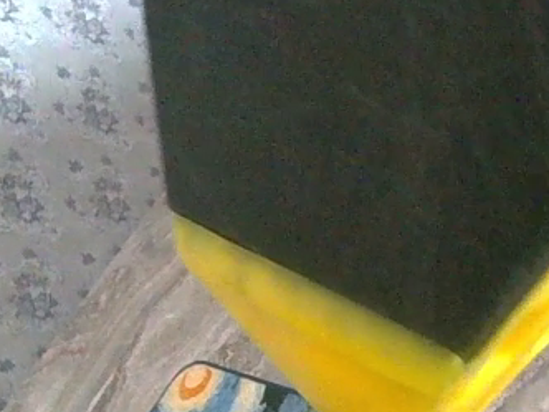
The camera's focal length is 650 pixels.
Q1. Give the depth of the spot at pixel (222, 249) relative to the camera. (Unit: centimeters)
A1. 7 centimeters.

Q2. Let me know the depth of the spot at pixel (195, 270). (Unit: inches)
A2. 3 inches.

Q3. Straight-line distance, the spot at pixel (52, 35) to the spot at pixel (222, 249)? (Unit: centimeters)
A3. 63 centimeters.

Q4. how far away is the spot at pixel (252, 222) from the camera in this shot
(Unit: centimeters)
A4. 6 centimeters.

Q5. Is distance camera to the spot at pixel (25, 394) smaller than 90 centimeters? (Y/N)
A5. Y.

